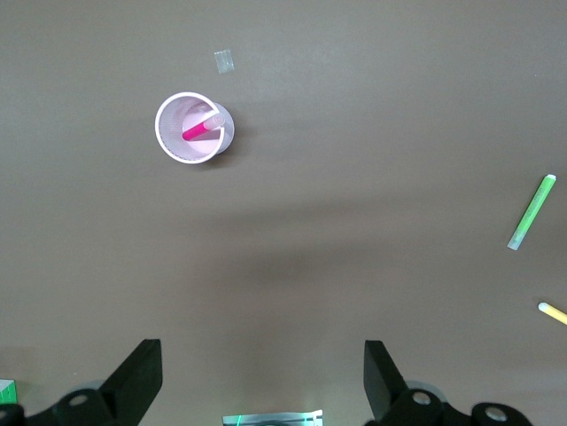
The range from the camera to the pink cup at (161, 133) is 45.7 cm.
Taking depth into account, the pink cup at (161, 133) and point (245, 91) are 14.6 cm apart.
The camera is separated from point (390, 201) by 55.8 cm.
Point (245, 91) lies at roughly 52.2 cm from the camera.
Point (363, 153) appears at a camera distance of 54.0 cm.
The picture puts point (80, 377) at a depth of 65.3 cm.
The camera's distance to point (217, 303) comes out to 60.9 cm.
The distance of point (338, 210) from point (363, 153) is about 10.0 cm.
